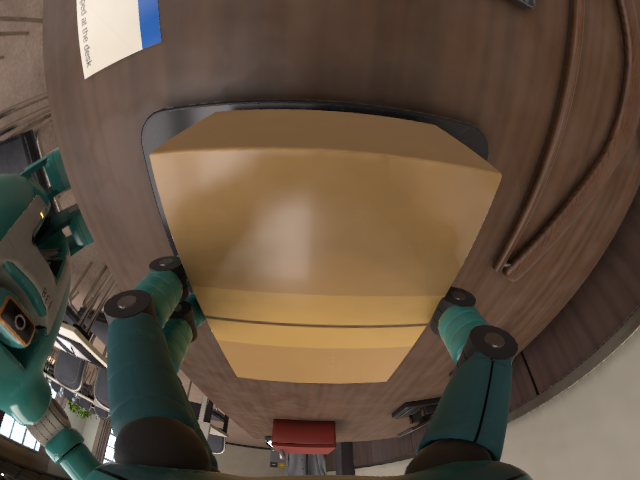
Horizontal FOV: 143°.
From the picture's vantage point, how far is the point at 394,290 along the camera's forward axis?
0.10 meters

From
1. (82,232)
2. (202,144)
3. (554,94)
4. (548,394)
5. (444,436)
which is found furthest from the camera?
(82,232)

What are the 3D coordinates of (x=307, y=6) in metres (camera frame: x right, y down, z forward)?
(-0.007, -0.125, 0.098)

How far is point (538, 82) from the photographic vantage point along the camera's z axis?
0.359 feet

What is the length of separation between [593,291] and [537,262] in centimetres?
20.2

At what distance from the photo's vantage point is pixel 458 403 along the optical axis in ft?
0.16

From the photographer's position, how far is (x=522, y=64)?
10.4 centimetres

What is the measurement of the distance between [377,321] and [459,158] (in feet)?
0.25

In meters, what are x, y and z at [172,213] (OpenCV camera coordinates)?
(-0.048, -0.009, 0.075)

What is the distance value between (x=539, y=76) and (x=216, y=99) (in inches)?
8.62

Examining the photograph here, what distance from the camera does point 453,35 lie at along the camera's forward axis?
0.335 ft

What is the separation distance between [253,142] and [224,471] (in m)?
12.30

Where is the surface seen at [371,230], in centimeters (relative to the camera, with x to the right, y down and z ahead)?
(1.6, -0.3, 7.9)

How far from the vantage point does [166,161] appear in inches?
2.50

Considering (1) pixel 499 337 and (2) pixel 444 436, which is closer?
(2) pixel 444 436

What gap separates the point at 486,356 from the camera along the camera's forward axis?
6.4 cm

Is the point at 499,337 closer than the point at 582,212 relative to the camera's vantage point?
Yes

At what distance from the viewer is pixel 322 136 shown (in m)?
0.07

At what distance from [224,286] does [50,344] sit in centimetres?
56.2

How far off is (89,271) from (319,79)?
2.43m

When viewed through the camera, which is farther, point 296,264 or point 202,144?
point 296,264

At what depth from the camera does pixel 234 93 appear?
5.05 inches

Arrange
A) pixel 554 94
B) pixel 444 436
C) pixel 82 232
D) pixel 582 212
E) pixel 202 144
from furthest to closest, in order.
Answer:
pixel 82 232 > pixel 582 212 > pixel 554 94 > pixel 202 144 > pixel 444 436
